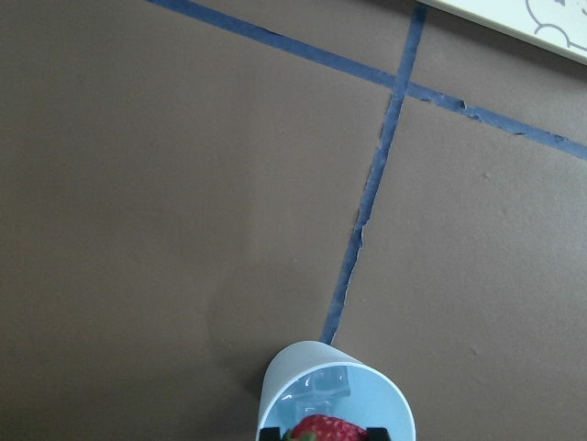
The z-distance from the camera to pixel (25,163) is 25.8 centimetres.
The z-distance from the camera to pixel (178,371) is 27.0 centimetres.
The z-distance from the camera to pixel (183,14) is 27.4 centimetres.
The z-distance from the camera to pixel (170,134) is 27.2 centimetres.
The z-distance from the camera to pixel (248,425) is 27.6 centimetres.
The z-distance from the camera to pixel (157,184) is 27.0 centimetres.
